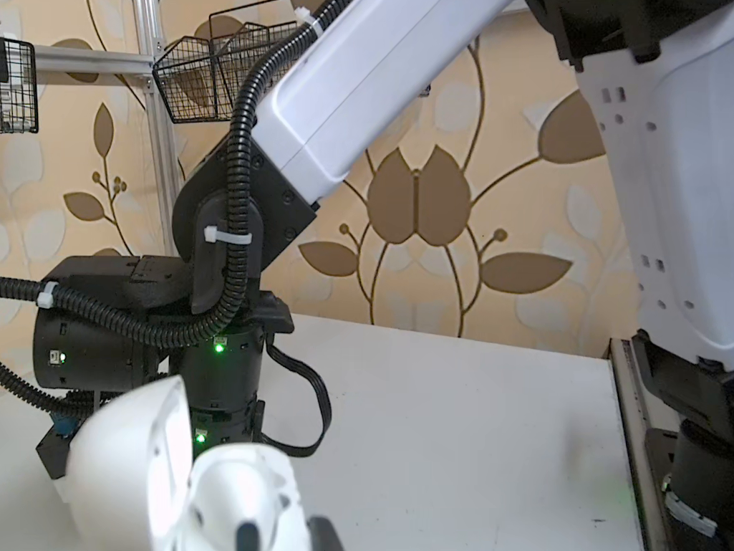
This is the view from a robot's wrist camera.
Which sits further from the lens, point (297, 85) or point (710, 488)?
point (710, 488)
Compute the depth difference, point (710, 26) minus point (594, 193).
-398 millimeters
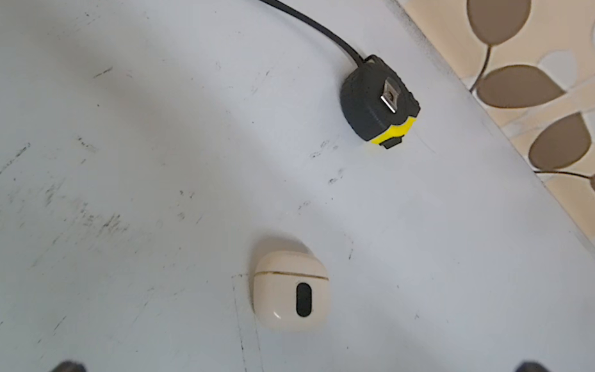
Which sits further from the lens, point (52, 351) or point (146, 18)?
point (146, 18)
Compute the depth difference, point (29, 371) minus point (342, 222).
-144 millimeters
